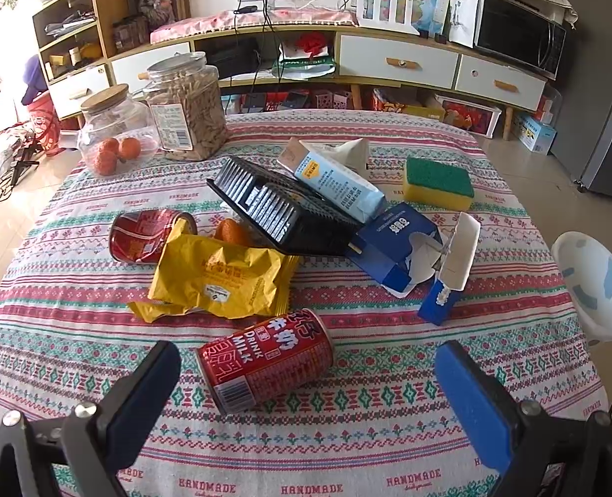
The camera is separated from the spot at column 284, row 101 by 42 inches.
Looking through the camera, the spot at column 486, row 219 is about 13 inches away.
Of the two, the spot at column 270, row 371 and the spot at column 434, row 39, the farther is the spot at column 434, row 39.
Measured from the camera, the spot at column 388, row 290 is 11 inches away.
